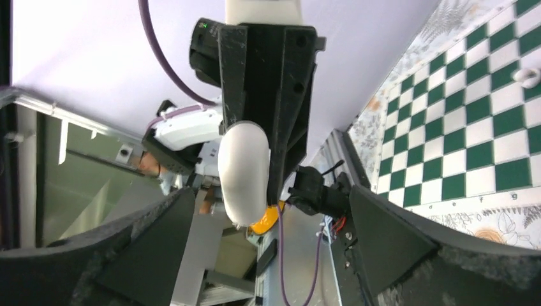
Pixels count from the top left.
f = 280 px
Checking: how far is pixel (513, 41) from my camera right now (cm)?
38.3

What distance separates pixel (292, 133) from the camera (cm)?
21.4

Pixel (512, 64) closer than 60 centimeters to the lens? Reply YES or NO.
YES

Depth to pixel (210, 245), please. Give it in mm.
2665

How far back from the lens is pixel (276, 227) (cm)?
99.0

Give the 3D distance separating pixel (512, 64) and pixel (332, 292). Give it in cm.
48.2

